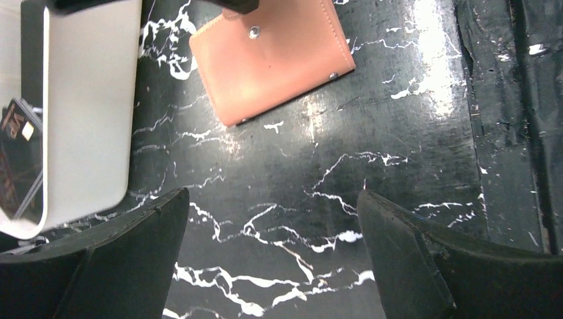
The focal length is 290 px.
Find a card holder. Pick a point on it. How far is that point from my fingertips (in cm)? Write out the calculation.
Where the fingertips would meet: at (271, 196), depth ≈ 14.9 cm
Card holder: at (270, 52), depth ≈ 20.0 cm
Ahead = object depth − fingertip depth = 20.0 − 14.9 = 5.1 cm
Right of the fingertips ≈ -0.2 cm
Down from the fingertips ≈ -9.4 cm
Straight-line distance = √(ahead² + right² + down²) = √(5.1² + (-0.2)² + (-9.4)²) = 10.7 cm
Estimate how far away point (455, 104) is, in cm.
18.4
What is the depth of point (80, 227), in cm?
30.9
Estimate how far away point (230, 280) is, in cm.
25.5
